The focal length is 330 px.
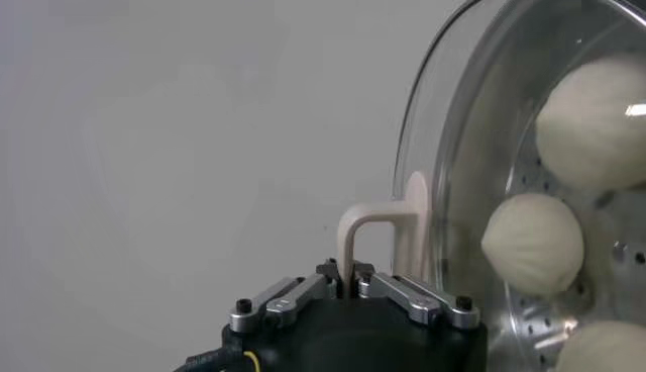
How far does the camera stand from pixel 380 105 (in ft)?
1.558

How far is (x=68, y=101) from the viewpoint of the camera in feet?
1.632

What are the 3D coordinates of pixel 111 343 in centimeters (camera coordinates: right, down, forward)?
(-33.9, 24.2, 52.8)

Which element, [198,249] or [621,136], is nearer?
[621,136]

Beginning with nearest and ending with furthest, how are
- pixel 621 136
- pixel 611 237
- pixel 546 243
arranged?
pixel 621 136 → pixel 611 237 → pixel 546 243

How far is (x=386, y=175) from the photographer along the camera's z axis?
49.0 centimetres

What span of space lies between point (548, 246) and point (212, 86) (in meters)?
0.446

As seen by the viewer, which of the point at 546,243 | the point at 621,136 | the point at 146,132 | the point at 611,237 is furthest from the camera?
the point at 146,132

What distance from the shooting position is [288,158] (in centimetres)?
48.5

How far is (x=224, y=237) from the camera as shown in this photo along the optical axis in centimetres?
50.4

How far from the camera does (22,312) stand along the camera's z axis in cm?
52.9

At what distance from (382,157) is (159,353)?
467 millimetres

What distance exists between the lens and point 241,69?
0.472 meters

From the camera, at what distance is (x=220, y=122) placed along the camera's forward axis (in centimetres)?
48.5

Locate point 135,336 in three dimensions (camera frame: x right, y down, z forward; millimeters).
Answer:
(-301, 231, 529)

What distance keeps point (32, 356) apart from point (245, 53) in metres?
0.583

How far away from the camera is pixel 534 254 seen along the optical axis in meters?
0.239

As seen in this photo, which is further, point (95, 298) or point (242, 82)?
point (95, 298)

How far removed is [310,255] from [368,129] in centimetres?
20.5

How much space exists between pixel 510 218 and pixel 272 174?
0.323m

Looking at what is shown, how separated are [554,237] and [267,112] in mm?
373

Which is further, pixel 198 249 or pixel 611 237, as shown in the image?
pixel 198 249

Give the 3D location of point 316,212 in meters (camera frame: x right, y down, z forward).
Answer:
(-0.010, 0.032, 0.497)
